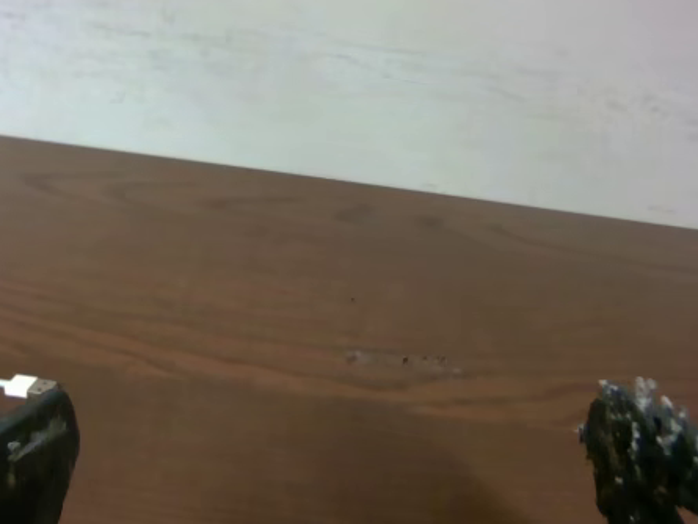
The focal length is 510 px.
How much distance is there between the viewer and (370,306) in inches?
15.96

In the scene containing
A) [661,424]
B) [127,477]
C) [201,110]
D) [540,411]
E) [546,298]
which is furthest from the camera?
[201,110]

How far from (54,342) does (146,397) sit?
8.2 centimetres

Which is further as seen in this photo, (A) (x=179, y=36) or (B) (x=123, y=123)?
(B) (x=123, y=123)

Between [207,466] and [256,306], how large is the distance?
14.0 cm

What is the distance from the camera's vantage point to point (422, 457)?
0.960 ft

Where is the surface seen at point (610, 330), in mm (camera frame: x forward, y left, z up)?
(423, -212, -55)

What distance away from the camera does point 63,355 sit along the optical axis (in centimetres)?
31.7

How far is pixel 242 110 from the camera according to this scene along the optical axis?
1.884 ft

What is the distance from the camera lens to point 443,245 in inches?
19.82

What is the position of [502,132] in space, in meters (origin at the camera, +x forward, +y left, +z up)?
(0.587, -0.174, 0.147)

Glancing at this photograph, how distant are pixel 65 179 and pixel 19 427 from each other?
1.698 ft

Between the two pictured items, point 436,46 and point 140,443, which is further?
point 436,46

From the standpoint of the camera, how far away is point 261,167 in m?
0.607

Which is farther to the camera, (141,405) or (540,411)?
(540,411)

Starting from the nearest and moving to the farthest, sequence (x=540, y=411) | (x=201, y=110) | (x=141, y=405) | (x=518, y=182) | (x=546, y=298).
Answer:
(x=141, y=405), (x=540, y=411), (x=546, y=298), (x=201, y=110), (x=518, y=182)

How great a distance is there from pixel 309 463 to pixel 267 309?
0.442 ft

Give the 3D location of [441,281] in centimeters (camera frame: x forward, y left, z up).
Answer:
(45.1, -8.0, -1.7)

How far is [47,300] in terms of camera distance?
0.357 metres

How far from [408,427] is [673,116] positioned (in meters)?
0.491

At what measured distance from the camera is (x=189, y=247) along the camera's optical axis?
17.41 inches

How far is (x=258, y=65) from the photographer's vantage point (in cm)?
55.0

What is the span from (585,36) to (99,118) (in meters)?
0.544
